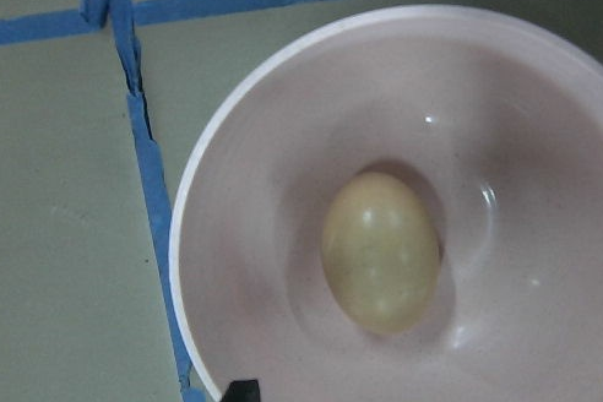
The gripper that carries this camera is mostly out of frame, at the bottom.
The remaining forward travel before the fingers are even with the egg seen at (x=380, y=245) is 3.7 centimeters.
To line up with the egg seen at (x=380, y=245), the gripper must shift left.
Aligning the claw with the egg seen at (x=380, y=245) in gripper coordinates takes 1.4 centimeters left and 3.4 centimeters up.
